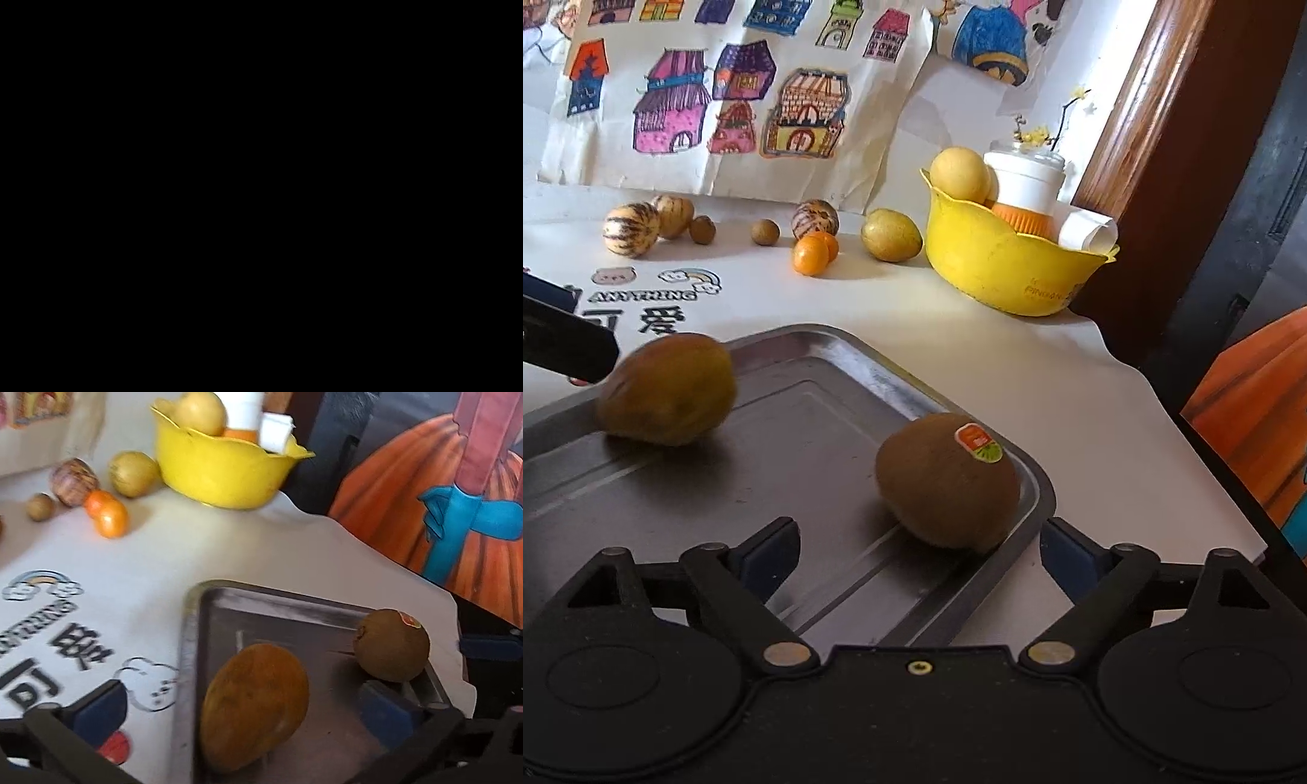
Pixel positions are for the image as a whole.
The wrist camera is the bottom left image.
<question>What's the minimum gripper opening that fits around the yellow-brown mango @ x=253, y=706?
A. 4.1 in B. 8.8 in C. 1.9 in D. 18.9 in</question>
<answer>C. 1.9 in</answer>
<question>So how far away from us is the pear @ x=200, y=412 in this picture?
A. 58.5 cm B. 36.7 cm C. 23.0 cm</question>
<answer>B. 36.7 cm</answer>
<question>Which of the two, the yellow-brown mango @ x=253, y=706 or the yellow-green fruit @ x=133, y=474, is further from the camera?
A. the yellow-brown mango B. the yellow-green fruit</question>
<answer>B. the yellow-green fruit</answer>
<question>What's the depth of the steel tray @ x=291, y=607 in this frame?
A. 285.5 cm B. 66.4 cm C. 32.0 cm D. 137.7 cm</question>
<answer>C. 32.0 cm</answer>
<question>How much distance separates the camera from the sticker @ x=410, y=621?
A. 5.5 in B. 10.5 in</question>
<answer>B. 10.5 in</answer>
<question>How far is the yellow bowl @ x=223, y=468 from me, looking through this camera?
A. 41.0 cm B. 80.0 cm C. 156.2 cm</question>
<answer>A. 41.0 cm</answer>
